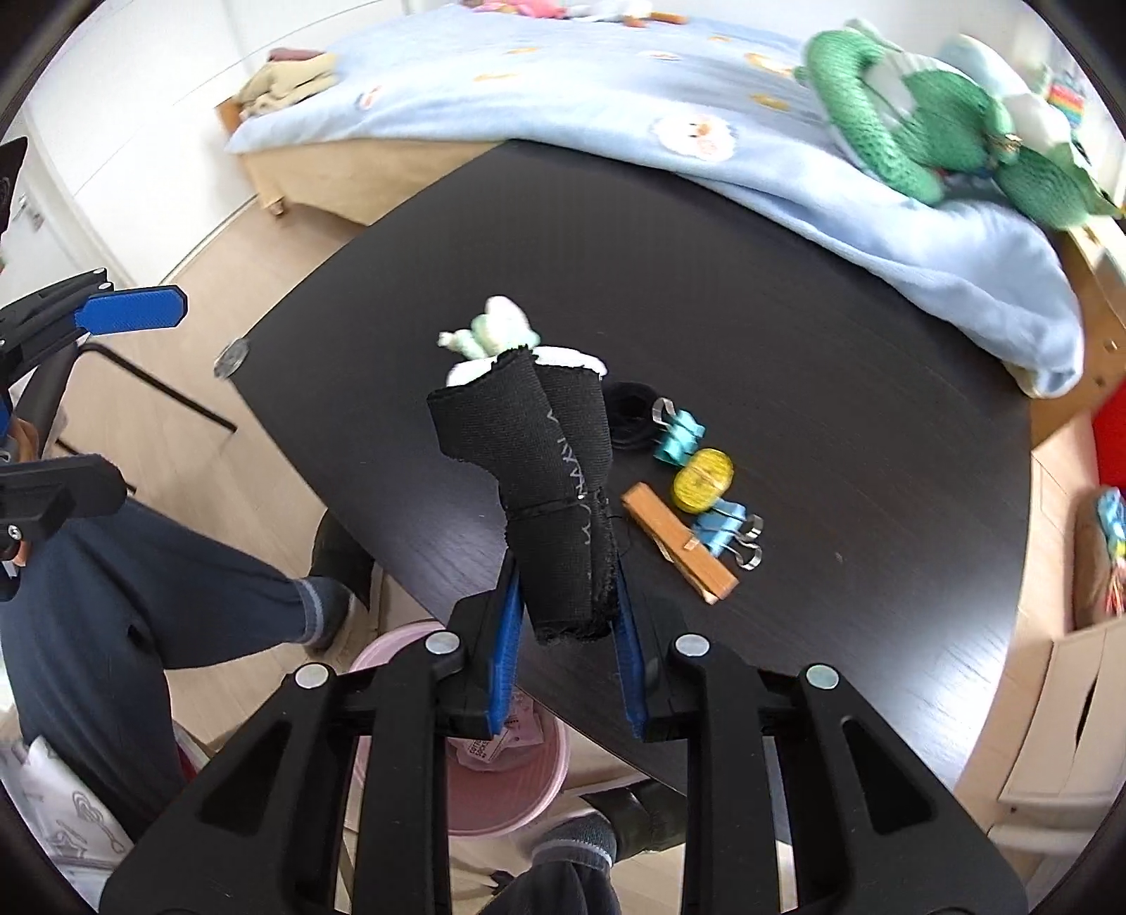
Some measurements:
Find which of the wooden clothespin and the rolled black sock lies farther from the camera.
The wooden clothespin

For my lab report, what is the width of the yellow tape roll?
Around 2.1 centimetres

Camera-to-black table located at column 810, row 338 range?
Around 23.7 centimetres

